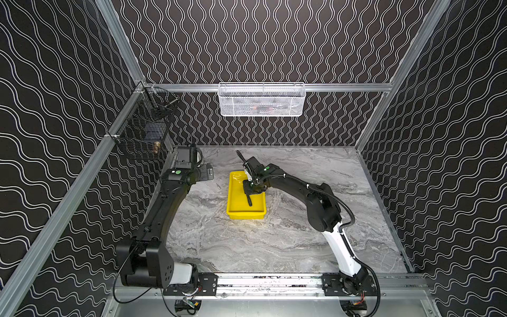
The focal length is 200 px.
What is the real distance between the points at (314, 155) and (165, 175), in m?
0.876
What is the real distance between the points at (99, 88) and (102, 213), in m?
0.444
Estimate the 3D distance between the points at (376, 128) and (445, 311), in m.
0.828
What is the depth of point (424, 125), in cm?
77.7
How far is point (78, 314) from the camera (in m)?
0.610
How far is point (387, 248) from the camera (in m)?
0.854
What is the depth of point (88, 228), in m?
0.644
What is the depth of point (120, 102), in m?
0.815
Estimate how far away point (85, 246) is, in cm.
63.7
